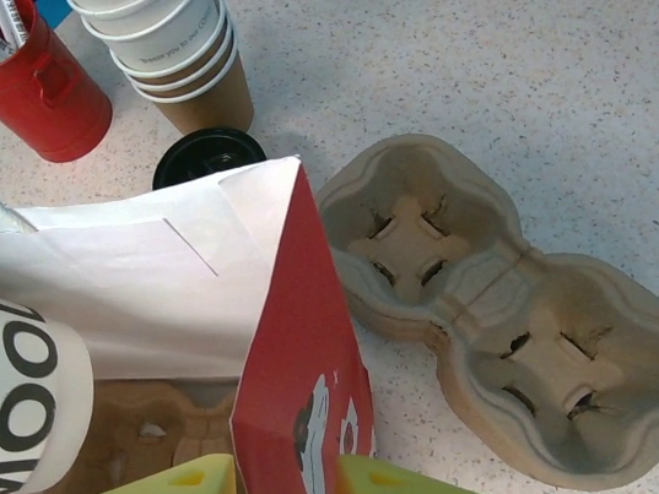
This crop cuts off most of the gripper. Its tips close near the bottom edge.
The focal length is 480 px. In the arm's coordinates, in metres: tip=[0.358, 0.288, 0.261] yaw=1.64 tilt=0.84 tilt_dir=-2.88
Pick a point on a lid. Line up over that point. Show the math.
Lid: at (205, 152)
Going straight down, the gripper lands at: (284, 477)
Offset right in the image ≈ -0.102 m
Offset up in the image ≈ 0.242 m
Image right, in the arm's axes = (cos(yaw), sin(yaw)) = (cos(1.64), sin(1.64)) = (-0.069, 0.998)
Image up, in the arm's axes = (-sin(yaw), cos(yaw)) = (-0.998, -0.069)
Move = offset right × image right + offset up × image up = -0.102 × (-0.069, 0.998) + 0.242 × (-0.998, -0.069) = (-0.234, -0.118) m
New position = tip + move = (0.358, 0.288) + (-0.234, -0.118) = (0.124, 0.170) m
Length of the move = √((-0.234)² + (-0.118)²) = 0.262 m
Lined up before the move (within 0.02 m)? 0.262 ≥ 0.02, so no
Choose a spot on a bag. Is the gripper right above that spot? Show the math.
Bag: at (203, 278)
Going straight down, the gripper lands at: (284, 477)
Offset right in the image ≈ -0.030 m
Offset up in the image ≈ 0.056 m
Image right, in the arm's axes = (cos(yaw), sin(yaw)) = (cos(1.64), sin(1.64)) = (-0.069, 0.998)
Image up, in the arm's axes = (-sin(yaw), cos(yaw)) = (-0.998, -0.069)
Move = offset right × image right + offset up × image up = -0.030 × (-0.069, 0.998) + 0.056 × (-0.998, -0.069) = (-0.054, -0.034) m
New position = tip + move = (0.358, 0.288) + (-0.054, -0.034) = (0.304, 0.254) m
Length of the move = √((-0.054)² + (-0.034)²) = 0.064 m
Lined up (within 0.02 m)? 0.064 ≥ 0.02, so no
